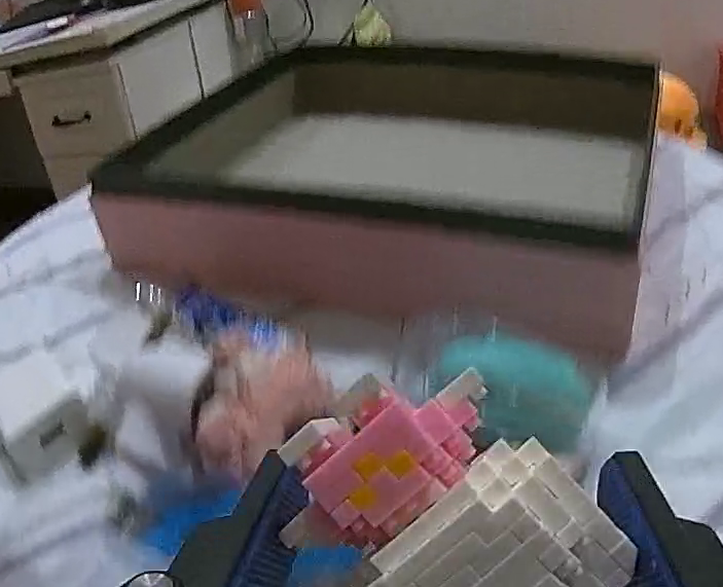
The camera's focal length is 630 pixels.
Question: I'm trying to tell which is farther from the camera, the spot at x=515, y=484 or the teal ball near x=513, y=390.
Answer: teal ball near x=513, y=390

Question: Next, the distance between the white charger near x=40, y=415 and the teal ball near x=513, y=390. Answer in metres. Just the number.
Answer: 0.18

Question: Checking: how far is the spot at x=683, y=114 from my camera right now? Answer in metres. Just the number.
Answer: 1.01

